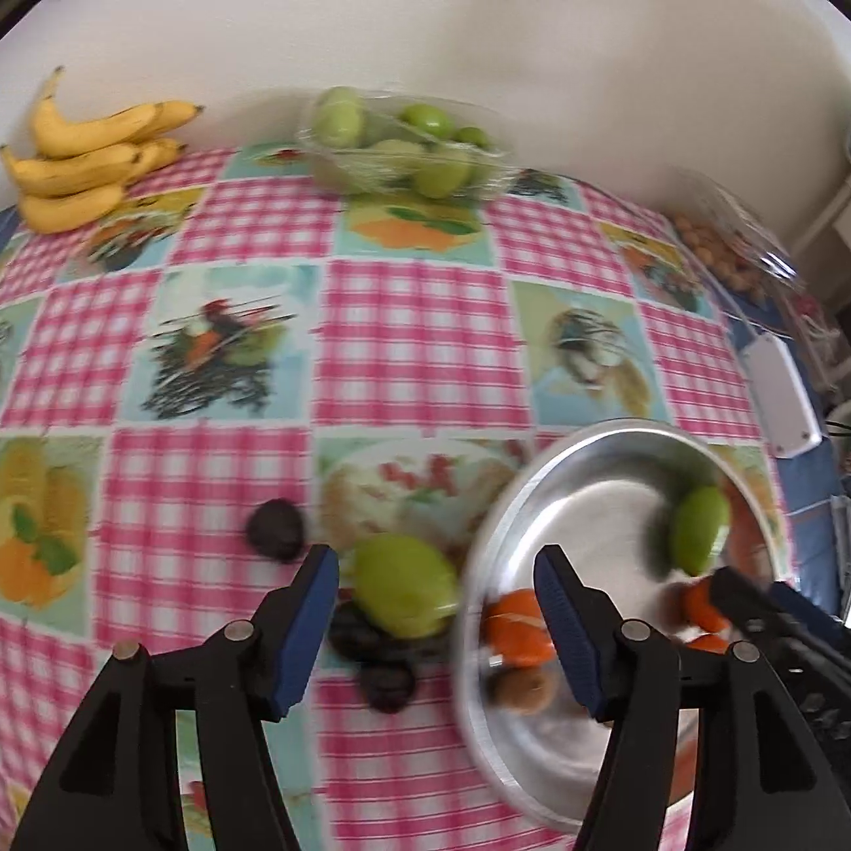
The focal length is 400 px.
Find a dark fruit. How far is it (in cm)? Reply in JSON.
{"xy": [277, 521], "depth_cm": 16.4}
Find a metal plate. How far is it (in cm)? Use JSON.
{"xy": [600, 495], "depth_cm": 22.0}
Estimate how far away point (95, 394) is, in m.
0.183
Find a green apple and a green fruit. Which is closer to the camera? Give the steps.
Green apple: pixel (422, 116), depth ≈ 25.2 cm
Green fruit: pixel (404, 580), depth ≈ 15.0 cm
Compare the depths: 15.0 < 25.2
Closer: green fruit
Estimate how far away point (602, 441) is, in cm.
20.0
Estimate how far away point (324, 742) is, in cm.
14.8
